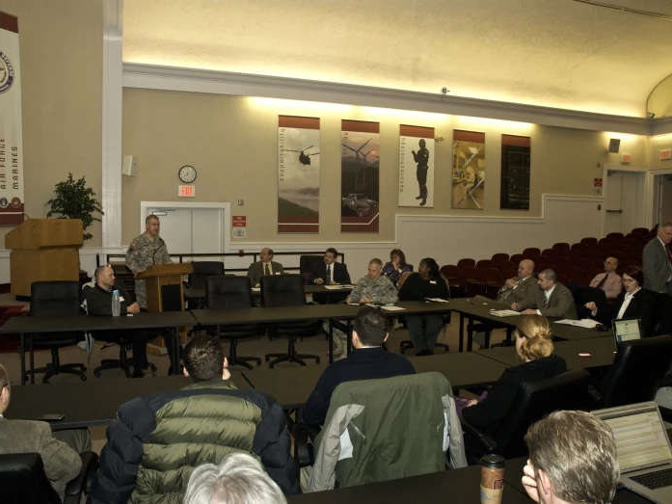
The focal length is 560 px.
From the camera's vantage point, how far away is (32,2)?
8.54 metres

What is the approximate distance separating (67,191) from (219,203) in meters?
2.80

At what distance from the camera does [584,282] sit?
31.3ft

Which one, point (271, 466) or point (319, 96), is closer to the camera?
point (271, 466)

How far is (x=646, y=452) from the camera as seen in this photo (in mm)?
2131

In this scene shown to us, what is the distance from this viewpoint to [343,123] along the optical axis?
11.3m

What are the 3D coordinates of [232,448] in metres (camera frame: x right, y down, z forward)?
(-0.35, 0.67, 1.89)

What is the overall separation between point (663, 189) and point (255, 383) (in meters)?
15.2

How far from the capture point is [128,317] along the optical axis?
5230 mm

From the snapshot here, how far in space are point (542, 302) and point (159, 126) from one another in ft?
23.8

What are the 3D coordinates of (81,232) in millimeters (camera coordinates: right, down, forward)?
(-3594, -272, 7793)

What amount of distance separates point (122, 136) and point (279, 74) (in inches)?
124

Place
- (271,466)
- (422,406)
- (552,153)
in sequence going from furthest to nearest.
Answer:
(552,153)
(422,406)
(271,466)

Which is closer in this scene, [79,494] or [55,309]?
[79,494]

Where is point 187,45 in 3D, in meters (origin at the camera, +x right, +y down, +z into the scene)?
(-2.70, -3.75, 10.06)

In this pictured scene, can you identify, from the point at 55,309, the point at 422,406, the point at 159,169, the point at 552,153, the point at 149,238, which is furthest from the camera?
the point at 552,153

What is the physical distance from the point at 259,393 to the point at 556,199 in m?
13.2

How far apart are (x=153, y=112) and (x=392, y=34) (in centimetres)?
484

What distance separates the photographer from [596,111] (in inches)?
554

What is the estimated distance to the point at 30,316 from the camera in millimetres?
5252

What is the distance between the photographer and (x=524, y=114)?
42.4 ft

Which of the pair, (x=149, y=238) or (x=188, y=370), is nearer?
(x=188, y=370)

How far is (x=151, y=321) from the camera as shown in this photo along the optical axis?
5.08 meters
